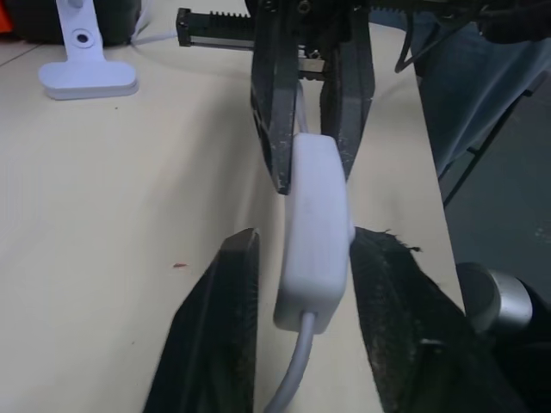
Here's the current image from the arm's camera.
**Question:** Could you work out the distance between point x=344, y=161 and point x=211, y=73? Use centimetres. Return JSON.
**Answer:** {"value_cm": 28.3}

**Question:** In this image, which is closer: point x=377, y=221 or point x=106, y=100? Return JSON.
**Answer:** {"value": "point x=377, y=221"}

**Question:** the depth at point x=335, y=213? Use centimetres. Return JSON.
**Answer:** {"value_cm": 7.9}

**Question:** depth from camera for point x=344, y=161
Use centimetres. Return JSON.
**Answer:** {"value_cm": 10.7}

**Question:** Measure how far point x=335, y=213 and point x=377, y=221 are from each other. Use centimetres. Return JSON.
**Answer:** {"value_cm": 16.2}

